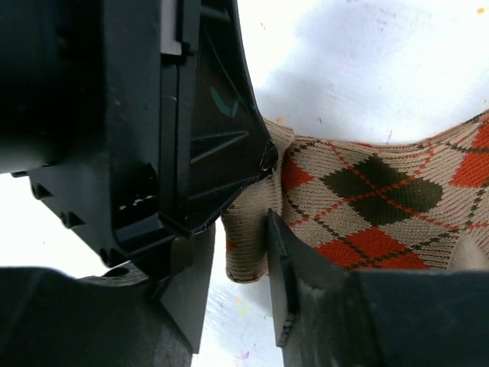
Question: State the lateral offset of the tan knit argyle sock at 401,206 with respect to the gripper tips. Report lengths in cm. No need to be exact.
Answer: 8 cm right

